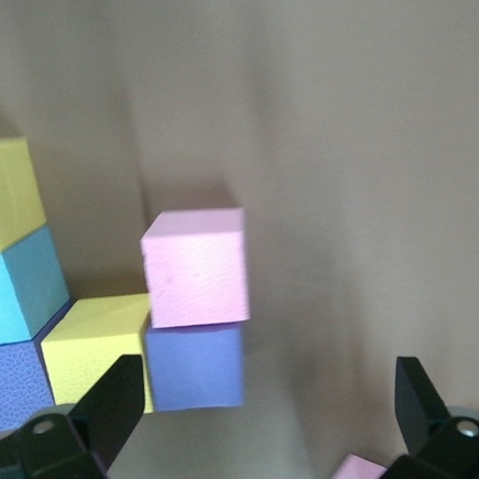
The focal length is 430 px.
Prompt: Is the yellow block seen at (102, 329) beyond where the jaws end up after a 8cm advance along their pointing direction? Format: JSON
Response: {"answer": true}

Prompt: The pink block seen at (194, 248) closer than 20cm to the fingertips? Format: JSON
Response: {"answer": true}

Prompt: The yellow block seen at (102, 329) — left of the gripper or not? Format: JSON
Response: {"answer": true}

